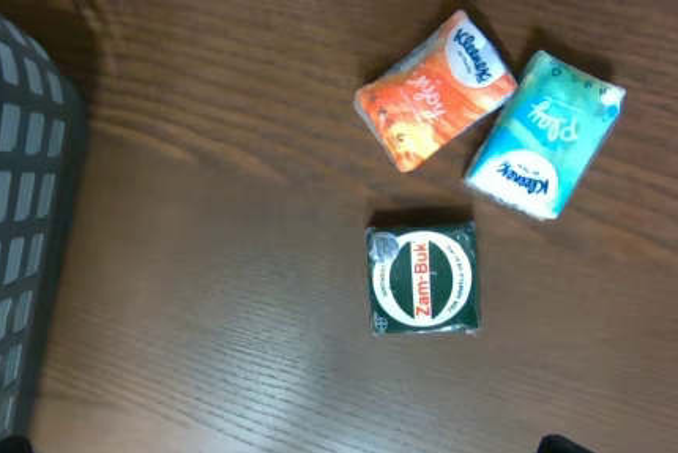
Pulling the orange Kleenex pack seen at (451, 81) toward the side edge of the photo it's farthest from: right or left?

left

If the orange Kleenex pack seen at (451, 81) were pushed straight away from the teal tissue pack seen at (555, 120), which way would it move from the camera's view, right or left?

left

